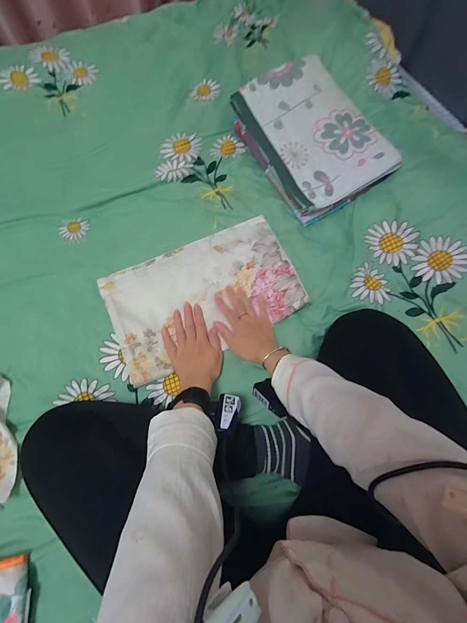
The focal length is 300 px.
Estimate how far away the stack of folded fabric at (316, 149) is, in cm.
71.6
